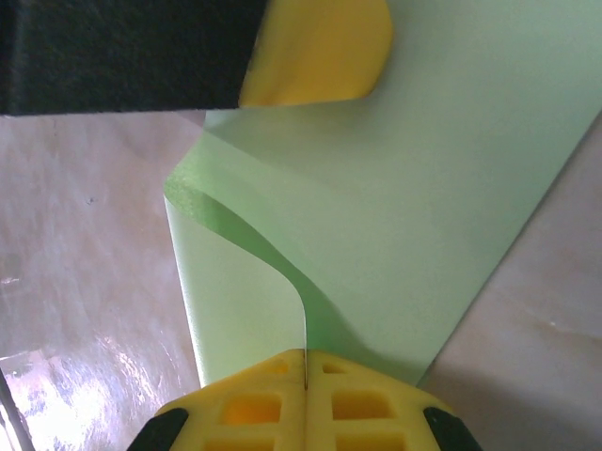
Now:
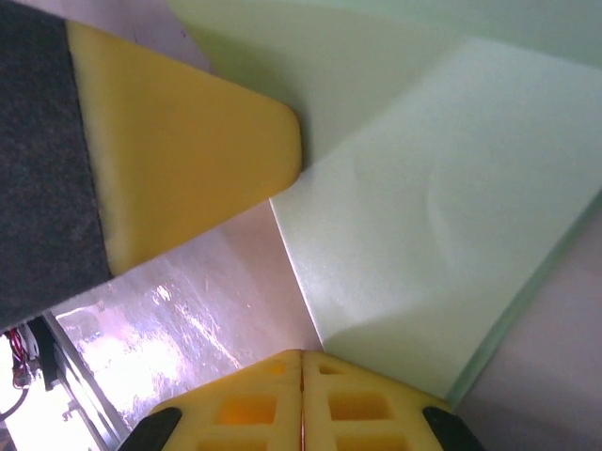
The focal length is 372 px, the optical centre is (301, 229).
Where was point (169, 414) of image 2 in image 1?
on the gripper
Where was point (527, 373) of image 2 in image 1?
out of view
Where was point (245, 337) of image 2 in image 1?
hidden
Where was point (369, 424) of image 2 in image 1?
on the gripper
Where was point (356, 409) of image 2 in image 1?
on the gripper
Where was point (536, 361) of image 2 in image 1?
out of view
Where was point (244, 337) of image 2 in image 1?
hidden
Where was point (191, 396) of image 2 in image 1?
on the gripper
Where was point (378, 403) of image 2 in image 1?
on the gripper
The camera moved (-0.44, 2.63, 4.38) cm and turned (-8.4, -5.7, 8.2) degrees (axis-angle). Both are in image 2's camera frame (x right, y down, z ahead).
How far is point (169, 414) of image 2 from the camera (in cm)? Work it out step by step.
Same point in image 1: it moves with the camera, so can't triangulate
Estimated depth ≈ 6.2 cm
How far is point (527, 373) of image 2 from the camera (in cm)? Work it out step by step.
Same point in image 1: out of view, so can't triangulate
Estimated depth ≈ 5.9 cm
